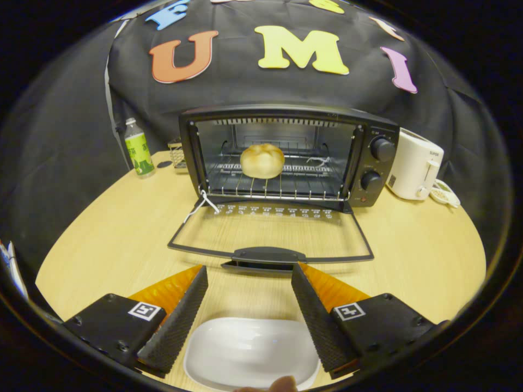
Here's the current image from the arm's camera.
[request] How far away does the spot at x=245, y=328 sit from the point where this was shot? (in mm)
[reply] 129
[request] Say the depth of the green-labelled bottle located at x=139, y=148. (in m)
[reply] 0.381
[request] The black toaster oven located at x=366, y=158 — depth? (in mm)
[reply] 223
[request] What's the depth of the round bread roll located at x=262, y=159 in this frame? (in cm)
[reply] 26.7
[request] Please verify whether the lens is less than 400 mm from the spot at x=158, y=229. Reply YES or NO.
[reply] YES
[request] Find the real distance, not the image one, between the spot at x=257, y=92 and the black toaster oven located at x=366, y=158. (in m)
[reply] 0.498
